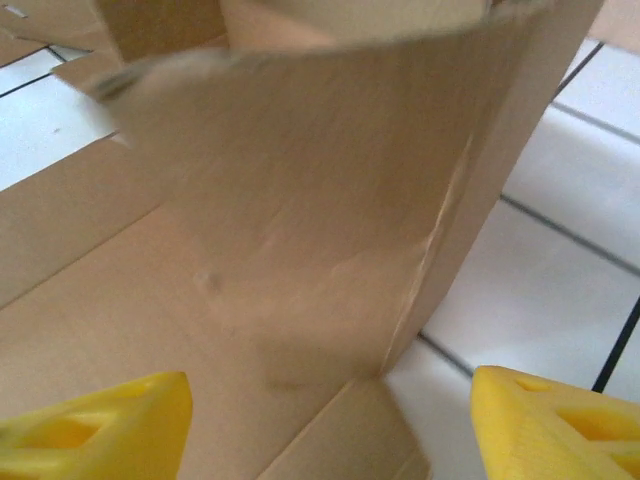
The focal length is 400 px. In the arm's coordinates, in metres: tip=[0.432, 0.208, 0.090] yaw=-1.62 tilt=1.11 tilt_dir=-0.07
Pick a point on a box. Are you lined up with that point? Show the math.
Box: at (372, 160)
Going straight down, the gripper lands at: (322, 450)
Offset right in the image ≈ 0.006 m
Offset up in the image ≈ 0.020 m
Image right, in the arm's axes = (cos(yaw), sin(yaw)) = (cos(-1.62), sin(-1.62)) = (-0.049, -0.999)
Image up, in the arm's axes = (-sin(yaw), cos(yaw)) = (0.999, -0.049)
Move = offset right × image right + offset up × image up = 0.006 × (-0.049, -0.999) + 0.020 × (0.999, -0.049) = (0.020, -0.007) m
Target = tip + move = (0.432, 0.208) + (0.020, -0.007) = (0.452, 0.201) m
Distance to move = √(0.020² + (-0.007)²) = 0.021 m
Lined up (within 0.02 m)? 0.021 ≥ 0.02, so no
